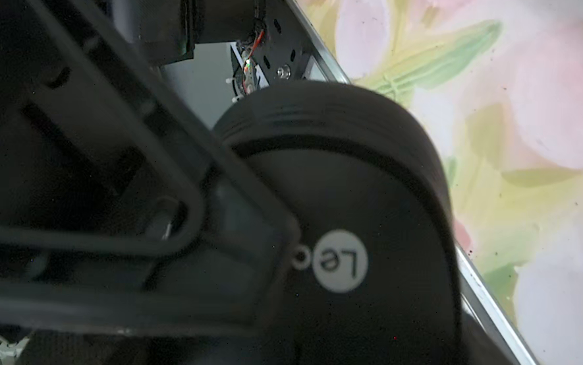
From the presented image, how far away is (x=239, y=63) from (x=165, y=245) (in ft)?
1.44

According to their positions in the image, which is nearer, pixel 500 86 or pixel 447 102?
pixel 500 86

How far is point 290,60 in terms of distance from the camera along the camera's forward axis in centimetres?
37.0

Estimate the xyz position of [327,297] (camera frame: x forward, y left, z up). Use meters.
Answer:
(0.083, -0.006, -0.018)

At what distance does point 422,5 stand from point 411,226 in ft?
0.65

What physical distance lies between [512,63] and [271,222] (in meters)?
0.18

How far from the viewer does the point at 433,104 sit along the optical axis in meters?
0.25

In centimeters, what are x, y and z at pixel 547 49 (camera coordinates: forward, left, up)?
(18.8, -11.4, 5.5)

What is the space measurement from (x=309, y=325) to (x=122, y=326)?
1.23 inches

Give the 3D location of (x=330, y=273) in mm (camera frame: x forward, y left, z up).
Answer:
(83, -7, -14)

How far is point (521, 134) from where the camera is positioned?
21.0 centimetres

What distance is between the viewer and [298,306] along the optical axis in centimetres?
8.3

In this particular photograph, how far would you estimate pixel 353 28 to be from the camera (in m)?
0.30

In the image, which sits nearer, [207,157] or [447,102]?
[207,157]

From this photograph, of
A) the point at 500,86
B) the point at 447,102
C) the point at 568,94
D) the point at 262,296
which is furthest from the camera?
the point at 447,102

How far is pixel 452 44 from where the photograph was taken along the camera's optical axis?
9.13 inches

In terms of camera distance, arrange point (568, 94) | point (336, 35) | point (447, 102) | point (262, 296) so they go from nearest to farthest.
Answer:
point (262, 296)
point (568, 94)
point (447, 102)
point (336, 35)

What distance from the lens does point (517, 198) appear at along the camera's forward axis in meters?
0.22

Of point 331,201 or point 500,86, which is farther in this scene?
point 500,86

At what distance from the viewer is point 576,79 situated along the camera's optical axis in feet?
0.59

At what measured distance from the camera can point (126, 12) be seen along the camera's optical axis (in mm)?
333

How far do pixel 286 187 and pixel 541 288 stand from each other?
189mm
